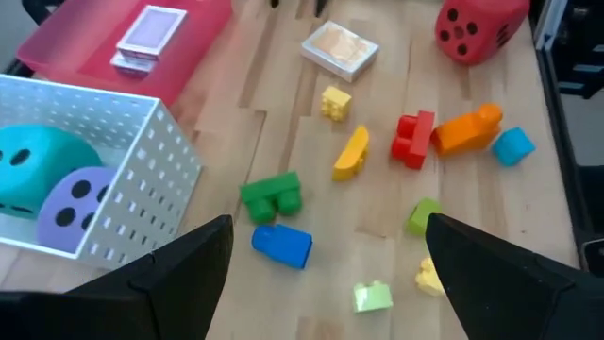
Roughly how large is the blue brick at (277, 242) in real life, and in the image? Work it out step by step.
Real size ≈ 5.9 cm
Edge pixels: (253, 234), (309, 253)
Apparent size = √((309 - 253)² + (253 - 234)²) = 59 px
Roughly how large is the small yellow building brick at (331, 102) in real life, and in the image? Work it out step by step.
Real size ≈ 3.8 cm
Edge pixels: (321, 97), (348, 111)
Apparent size = √((348 - 321)² + (111 - 97)²) = 30 px
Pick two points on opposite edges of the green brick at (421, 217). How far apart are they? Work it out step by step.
Real size ≈ 4.2 cm
Edge pixels: (411, 233), (434, 200)
Apparent size = √((434 - 411)² + (233 - 200)²) = 40 px
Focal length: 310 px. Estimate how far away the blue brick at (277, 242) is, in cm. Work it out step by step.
Depth = focal length · real size / apparent size = 310 · 5.9 / 59 = 31.0 cm
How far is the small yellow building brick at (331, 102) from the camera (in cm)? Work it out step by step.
Depth = focal length · real size / apparent size = 310 · 3.8 / 30 = 39.3 cm
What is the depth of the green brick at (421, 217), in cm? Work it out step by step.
Depth = focal length · real size / apparent size = 310 · 4.2 / 40 = 32.5 cm
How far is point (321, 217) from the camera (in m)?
0.341
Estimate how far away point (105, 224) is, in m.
0.229
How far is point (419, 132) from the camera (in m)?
0.349
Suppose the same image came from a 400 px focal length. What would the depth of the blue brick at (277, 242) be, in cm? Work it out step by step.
Depth = focal length · real size / apparent size = 400 · 5.9 / 59 = 40.0 cm
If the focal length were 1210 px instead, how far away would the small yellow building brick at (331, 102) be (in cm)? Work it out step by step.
Depth = focal length · real size / apparent size = 1210 · 3.8 / 30 = 153.3 cm
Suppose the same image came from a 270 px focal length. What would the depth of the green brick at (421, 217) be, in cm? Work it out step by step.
Depth = focal length · real size / apparent size = 270 · 4.2 / 40 = 28.4 cm
